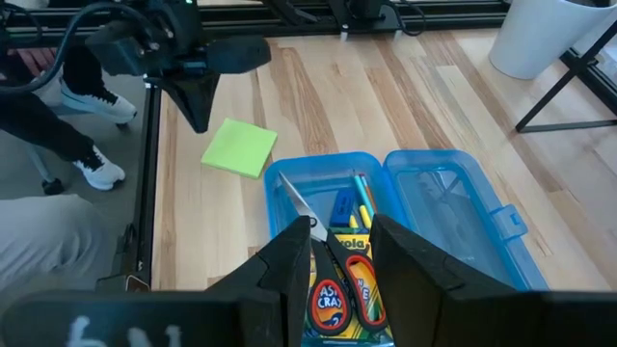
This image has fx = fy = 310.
Operator: How much distance lies between the yellow-green crayon box near (x=363, y=277) and the blue eraser near (x=342, y=206), point to point? Measure in centimeters.
Robot: 9 cm.
Operator: how far away is the teal pencil near (x=363, y=193) from the camera in this shot
Measure in centimeters.
Robot: 38 cm.
Operator: Tell me the distance between pixel (x=16, y=32) and the teal pencil near (x=363, y=193). Measure in centimeters.
Robot: 58 cm.
Operator: Give me the direct distance from pixel (x=445, y=145) to pixel (x=184, y=238). Measure in centimeters.
Robot: 37 cm.
